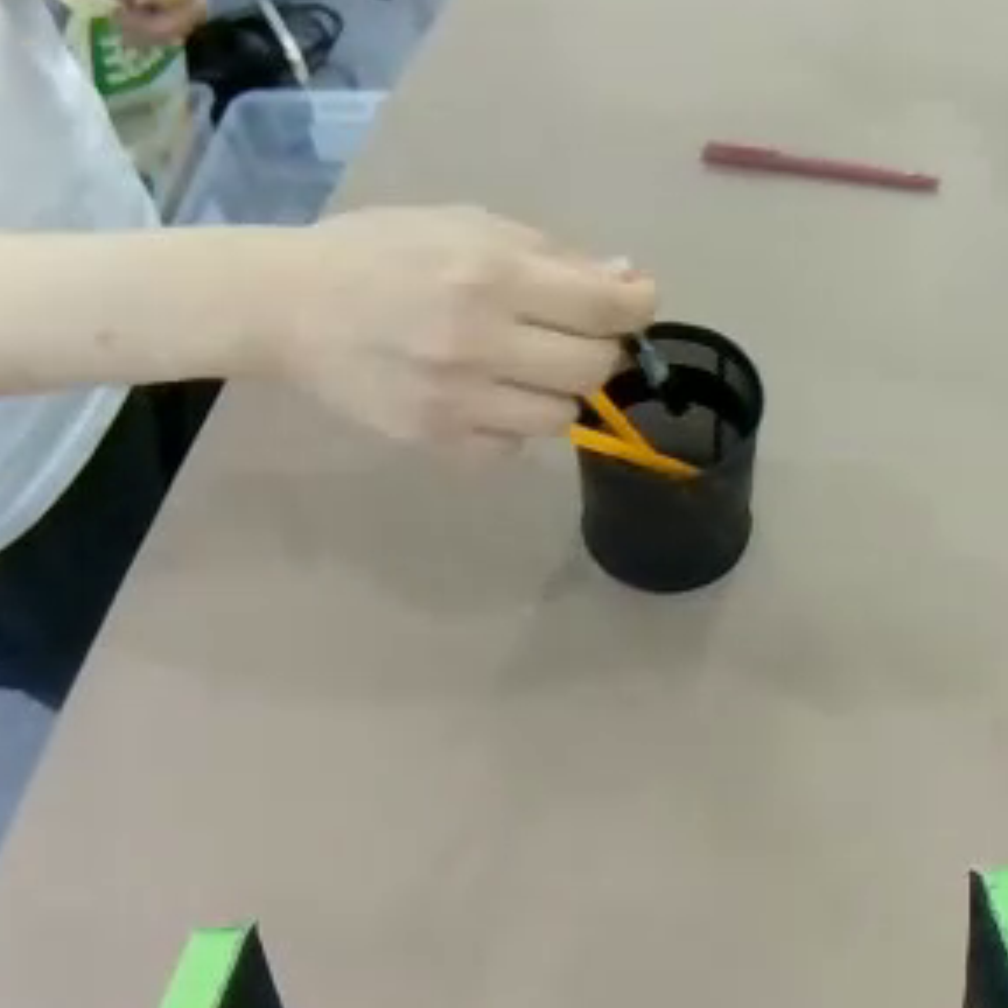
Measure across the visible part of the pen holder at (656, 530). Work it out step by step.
Physical span ≈ 12.2 cm
Opposite edges: (655, 590), (680, 326)
Span in the image = sqrt((680 - 655)^2 + (590 - 326)^2) = 265 px
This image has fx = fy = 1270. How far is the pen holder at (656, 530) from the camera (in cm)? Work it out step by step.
Distance = focal length * physical span / span in the image = 1270 * 12.2 / 265 = 58.5 cm
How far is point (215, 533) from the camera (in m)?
0.62
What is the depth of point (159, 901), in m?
0.53
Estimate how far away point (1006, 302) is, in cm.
67.4
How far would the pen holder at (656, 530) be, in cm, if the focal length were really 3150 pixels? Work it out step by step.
Distance = focal length * physical span / span in the image = 3150 * 12.2 / 265 = 145.0 cm
